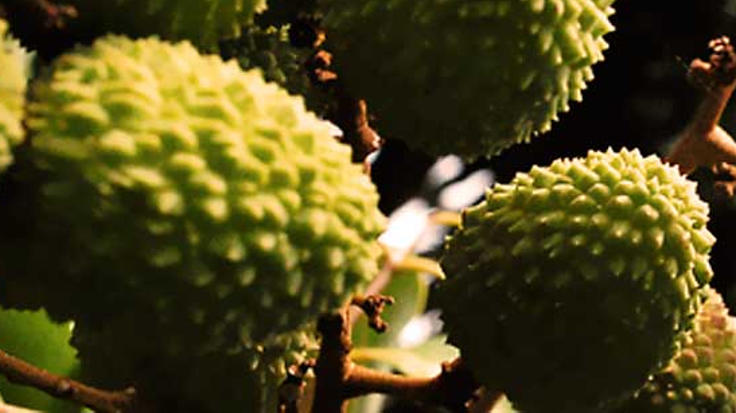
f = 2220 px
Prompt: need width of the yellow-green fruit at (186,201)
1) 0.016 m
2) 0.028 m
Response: 2)

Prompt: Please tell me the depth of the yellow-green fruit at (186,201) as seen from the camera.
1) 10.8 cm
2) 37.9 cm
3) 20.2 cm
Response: 3)

